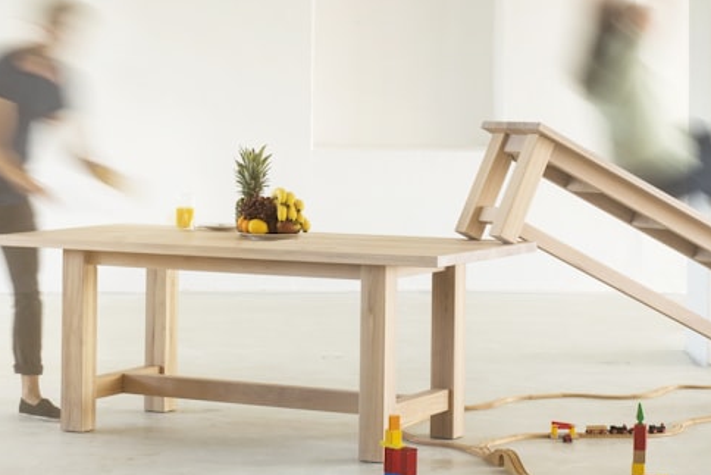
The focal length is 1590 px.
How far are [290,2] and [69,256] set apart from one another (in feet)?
18.8

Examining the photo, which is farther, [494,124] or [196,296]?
[196,296]

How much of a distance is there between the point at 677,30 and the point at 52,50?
643 centimetres

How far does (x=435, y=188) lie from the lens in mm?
10961

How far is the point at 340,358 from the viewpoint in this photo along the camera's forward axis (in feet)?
24.7

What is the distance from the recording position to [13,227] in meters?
6.00

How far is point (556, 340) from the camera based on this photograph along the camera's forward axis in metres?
8.33

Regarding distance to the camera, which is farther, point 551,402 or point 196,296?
point 196,296

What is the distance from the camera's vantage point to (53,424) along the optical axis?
218 inches

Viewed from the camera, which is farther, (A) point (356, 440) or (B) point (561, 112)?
(B) point (561, 112)

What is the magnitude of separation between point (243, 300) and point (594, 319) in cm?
228

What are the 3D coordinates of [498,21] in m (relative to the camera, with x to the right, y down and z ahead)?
(1.00, -1.50, 11.11)

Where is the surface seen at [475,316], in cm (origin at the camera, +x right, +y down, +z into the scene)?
(70, 46, 942)

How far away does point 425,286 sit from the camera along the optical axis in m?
11.2

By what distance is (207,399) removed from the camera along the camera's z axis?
212 inches

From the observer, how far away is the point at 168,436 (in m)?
5.35

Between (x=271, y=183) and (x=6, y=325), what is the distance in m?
2.70

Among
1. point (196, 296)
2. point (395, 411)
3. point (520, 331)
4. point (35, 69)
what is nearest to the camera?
point (395, 411)

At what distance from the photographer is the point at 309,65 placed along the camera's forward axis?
10859 mm

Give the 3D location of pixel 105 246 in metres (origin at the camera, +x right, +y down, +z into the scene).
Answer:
(-0.82, 0.03, 5.16)

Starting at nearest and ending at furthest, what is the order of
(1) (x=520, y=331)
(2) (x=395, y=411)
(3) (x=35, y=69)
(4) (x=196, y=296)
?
(2) (x=395, y=411)
(3) (x=35, y=69)
(1) (x=520, y=331)
(4) (x=196, y=296)

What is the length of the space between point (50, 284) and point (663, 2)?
4796 mm

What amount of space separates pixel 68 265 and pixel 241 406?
100 centimetres
